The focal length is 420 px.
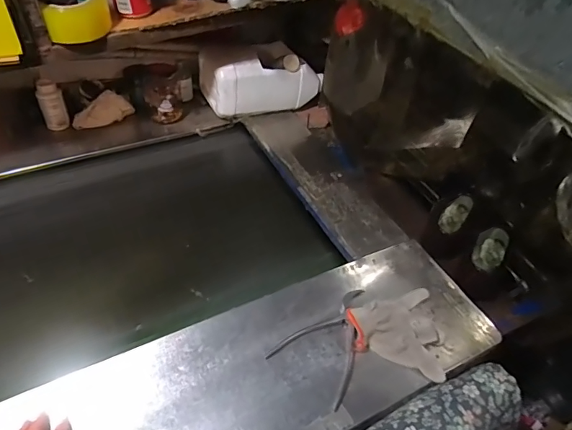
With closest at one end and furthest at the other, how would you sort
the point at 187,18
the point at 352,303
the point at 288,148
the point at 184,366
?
the point at 184,366, the point at 352,303, the point at 187,18, the point at 288,148

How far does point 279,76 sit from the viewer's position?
0.98 m

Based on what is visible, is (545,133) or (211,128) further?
(211,128)

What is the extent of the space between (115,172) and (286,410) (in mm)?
589

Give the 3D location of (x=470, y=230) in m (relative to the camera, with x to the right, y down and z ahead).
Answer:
(0.373, 0.031, 0.850)

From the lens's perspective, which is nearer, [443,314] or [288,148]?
[443,314]

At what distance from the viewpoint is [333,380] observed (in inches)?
23.30

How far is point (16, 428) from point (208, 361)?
0.24 metres

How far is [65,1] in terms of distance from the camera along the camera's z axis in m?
0.66

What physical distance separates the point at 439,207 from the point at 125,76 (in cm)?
78.6

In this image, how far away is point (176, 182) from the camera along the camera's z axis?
88.1 cm

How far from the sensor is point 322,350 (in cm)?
62.4

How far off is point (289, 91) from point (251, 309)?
1.898 feet

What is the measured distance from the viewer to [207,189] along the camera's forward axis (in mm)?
884

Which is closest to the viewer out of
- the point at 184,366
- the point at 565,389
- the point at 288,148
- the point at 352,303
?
the point at 184,366

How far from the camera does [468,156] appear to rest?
948mm

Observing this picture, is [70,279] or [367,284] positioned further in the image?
[70,279]

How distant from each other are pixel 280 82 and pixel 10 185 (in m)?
0.61

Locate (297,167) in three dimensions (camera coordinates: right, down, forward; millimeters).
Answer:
(24, -102, 906)

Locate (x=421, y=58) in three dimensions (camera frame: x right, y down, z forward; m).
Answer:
(0.250, -0.290, 0.779)

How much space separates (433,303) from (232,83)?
622 millimetres

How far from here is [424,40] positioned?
0.75 metres

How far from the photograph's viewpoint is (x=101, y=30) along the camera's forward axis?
0.71 m
